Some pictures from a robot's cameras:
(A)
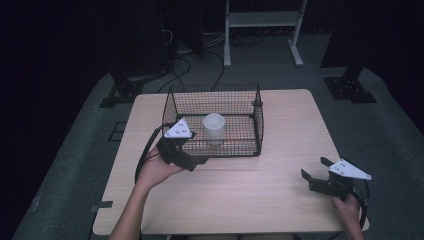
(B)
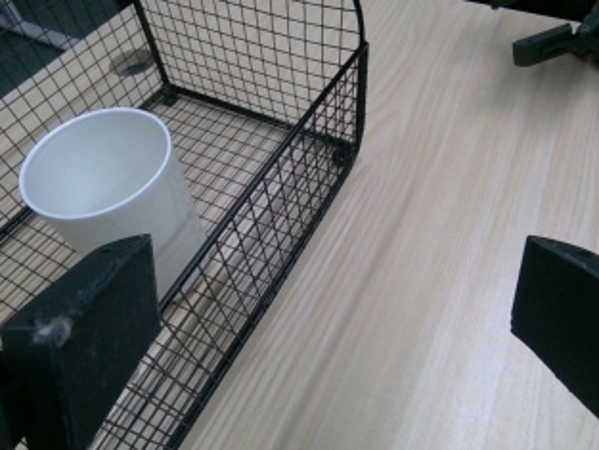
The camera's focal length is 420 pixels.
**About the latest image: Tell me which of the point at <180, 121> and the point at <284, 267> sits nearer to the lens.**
the point at <284, 267>

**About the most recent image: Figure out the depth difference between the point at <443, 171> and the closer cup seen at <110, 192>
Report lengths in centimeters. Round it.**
approximately 8 cm

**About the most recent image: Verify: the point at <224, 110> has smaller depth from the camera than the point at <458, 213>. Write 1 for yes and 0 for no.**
0

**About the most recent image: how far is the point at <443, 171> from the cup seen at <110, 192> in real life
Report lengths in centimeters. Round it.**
approximately 24 cm

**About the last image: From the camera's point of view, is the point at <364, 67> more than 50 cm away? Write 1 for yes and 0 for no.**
0

